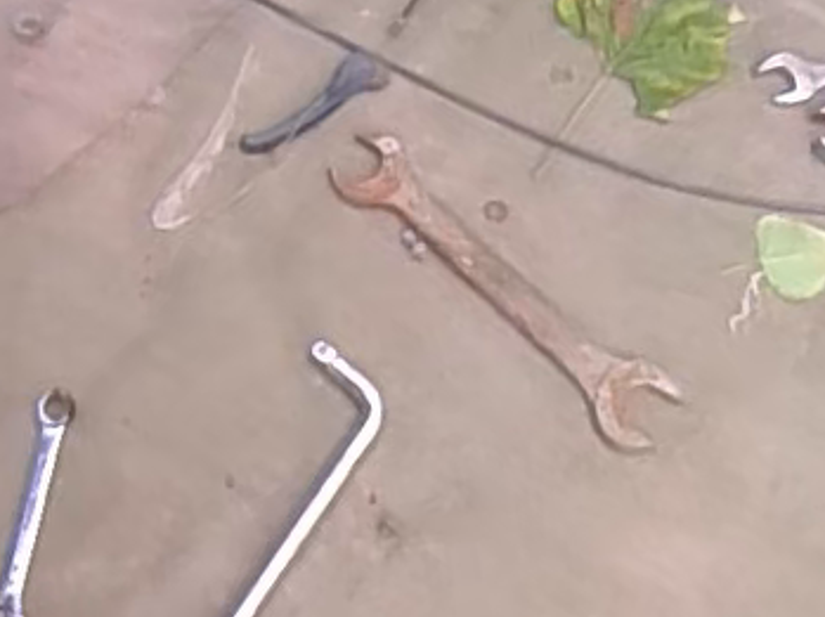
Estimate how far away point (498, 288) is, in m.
0.861
